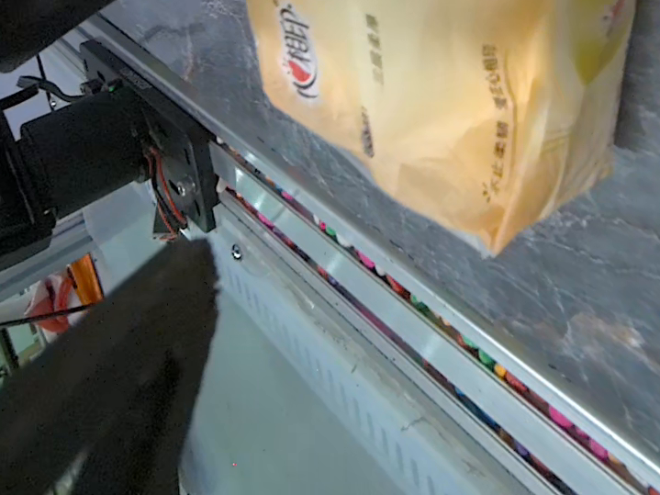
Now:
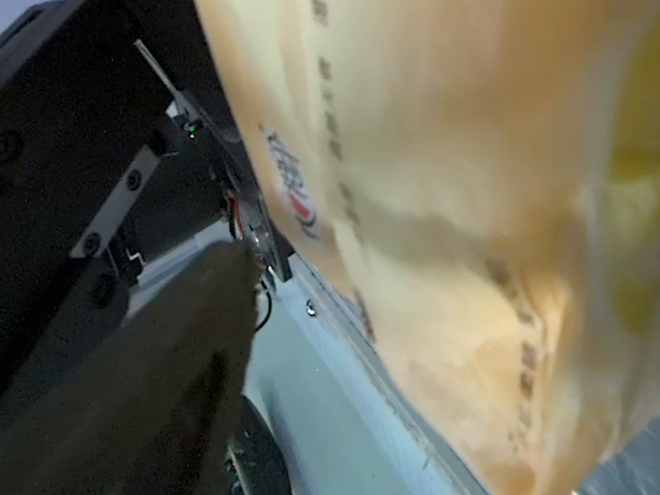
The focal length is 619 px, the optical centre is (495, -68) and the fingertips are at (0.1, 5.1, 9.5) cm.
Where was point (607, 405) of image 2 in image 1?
[560, 142]
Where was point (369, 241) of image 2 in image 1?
[387, 57]
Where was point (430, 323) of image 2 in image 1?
[422, 127]
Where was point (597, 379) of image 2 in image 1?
[556, 118]
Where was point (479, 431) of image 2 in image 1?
[458, 198]
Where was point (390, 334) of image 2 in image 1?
[387, 144]
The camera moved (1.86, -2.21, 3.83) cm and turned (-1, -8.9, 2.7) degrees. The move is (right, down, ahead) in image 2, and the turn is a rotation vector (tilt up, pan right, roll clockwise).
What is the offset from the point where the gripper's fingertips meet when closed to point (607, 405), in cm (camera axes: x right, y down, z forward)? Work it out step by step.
In image 1: (560, 142)
Lens distortion: small
Without the rotation = (560, 142) rotated by (1, 8.9, -2.7) degrees = (669, 130)
Parallax in y = 130 - 405 = -275 px
Pixels from centre = 130 - (-68) = 198 px
Depth = (focal length * move down - pixels from centre * move ahead) / parallax = (619 * (-2.21) - 198 * 3.83) / (-275) = (-1367.99 - 758.34) / (-275) = -2126.33 / (-275) = 7.7 cm
Right of the camera ~ 1.4 cm
Down from the camera ~ 5.5 cm
Offset = (right, down, depth) - fingertips = (1.4, 5.5, 7.7) - (0.1, 5.1, 9.5) = (1.3, 0.4, -1.8) cm
Would the fingertips close on that exact spot? yes
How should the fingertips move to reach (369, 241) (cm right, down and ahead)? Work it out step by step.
In image 1: (387, 57)
Lens distortion: small
Without the rotation = (387, 57) rotated by (1, 8.9, -2.7) degrees = (490, 47)
Parallax in y = 47 - 241 = -194 px
Pixels from centre = 47 - (-68) = 115 px
Depth = (focal length * move down - pixels from centre * move ahead) / parallax = (619 * (-2.21) - 115 * 3.83) / (-194) = (-1367.99 - 440.45) / (-194) = -1808.44 / (-194) = 9.3 cm
Right of the camera ~ -1.9 cm
Down from the camera ~ 4.3 cm
Offset = (right, down, depth) - fingertips = (-1.9, 4.3, 9.3) - (0.1, 5.1, 9.5) = (-2.0, -0.8, -0.2) cm
Would the fingertips close on that exact spot? yes
